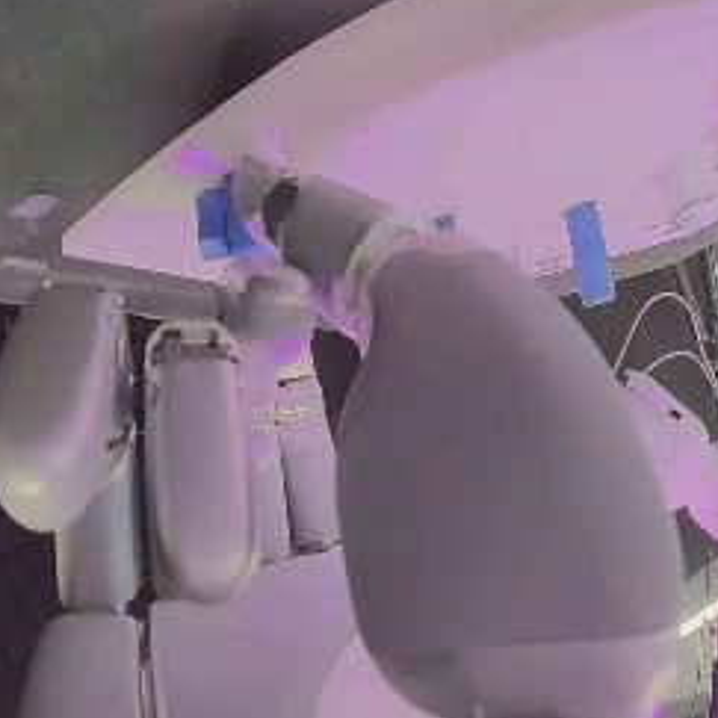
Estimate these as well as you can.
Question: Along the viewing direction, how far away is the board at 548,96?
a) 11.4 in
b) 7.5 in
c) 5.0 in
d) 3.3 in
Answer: d)

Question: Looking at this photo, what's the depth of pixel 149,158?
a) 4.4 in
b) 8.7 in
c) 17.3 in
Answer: a)

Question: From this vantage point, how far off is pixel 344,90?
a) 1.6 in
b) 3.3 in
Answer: b)

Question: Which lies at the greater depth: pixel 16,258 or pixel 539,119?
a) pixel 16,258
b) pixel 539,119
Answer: a)

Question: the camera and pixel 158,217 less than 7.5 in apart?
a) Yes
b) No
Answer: a)

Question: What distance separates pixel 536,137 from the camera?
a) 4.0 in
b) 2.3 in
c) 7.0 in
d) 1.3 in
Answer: a)

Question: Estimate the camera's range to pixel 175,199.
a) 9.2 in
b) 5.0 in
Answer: b)

